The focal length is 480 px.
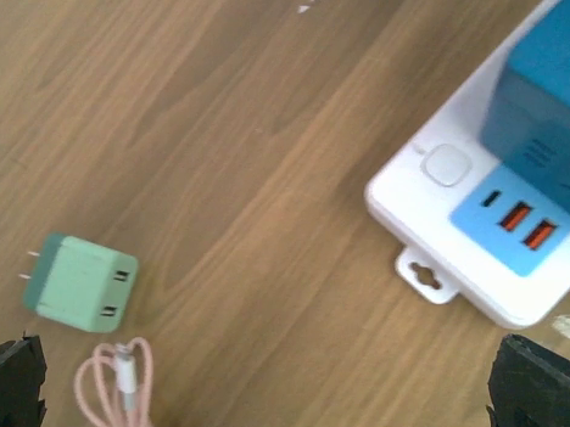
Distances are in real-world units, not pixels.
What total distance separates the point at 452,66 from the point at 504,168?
75 millimetres

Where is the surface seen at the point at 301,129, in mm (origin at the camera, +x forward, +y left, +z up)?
(245, -8, 43)

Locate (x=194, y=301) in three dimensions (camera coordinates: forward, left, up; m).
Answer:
(0.236, 0.045, -0.043)

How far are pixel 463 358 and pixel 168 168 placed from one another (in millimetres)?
171

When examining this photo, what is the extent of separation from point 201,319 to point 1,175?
17.0 cm

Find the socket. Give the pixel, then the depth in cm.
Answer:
(420,192), 18.9 cm

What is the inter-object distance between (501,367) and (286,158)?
16.7 cm

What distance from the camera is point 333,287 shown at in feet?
0.720

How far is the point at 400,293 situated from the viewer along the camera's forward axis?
8.31 inches

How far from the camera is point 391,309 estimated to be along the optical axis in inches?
8.28

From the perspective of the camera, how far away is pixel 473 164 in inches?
7.34

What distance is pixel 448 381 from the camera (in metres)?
0.197

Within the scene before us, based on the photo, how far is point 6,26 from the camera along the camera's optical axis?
0.332 metres

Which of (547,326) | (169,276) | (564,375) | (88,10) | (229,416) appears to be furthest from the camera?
(88,10)

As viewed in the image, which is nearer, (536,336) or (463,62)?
(536,336)

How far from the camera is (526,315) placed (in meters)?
0.169

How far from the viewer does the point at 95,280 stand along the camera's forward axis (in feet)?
0.736

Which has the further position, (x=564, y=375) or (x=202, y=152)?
(x=202, y=152)
